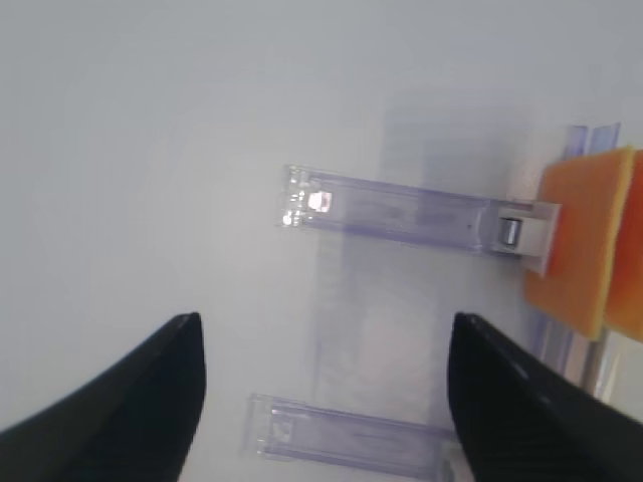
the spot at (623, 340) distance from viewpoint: 30.9cm
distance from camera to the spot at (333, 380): 31.9cm
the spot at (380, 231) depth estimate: 31.3cm
